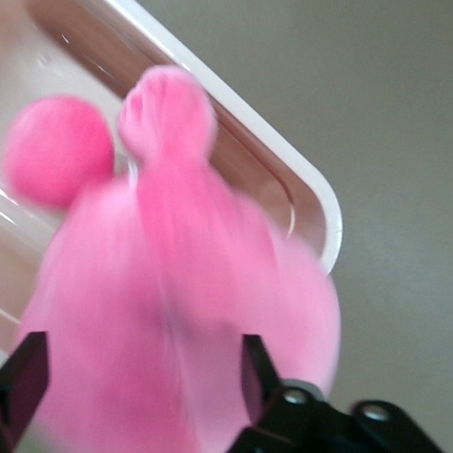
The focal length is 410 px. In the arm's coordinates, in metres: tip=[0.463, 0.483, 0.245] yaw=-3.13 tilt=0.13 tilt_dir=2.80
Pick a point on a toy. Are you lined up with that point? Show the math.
Toy: pixel (185, 264)
Spot straight below the gripper: (145, 321)
Error right in the picture ~ 0.020 m
Error up in the picture ~ 0.026 m
Picture right, in the arm's axes = (cos(yaw), sin(yaw)) = (cos(-3.13), sin(-3.13)) = (-1.000, -0.012)
Picture up, in the arm's axes = (-sin(yaw), cos(yaw)) = (0.012, -1.000)
Move = error right * picture right + error up * picture up = 0.020 * (-1.000, -0.012) + 0.026 * (0.012, -1.000) = (-0.020, -0.026) m
New position = tip + move = (0.463, 0.483) + (-0.020, -0.026) = (0.443, 0.457) m
Distance to move = sqrt((-0.020)**2 + (-0.026)**2) = 0.033 m
Lined up (within 0.02 m)? 0.033 >= 0.02, so no
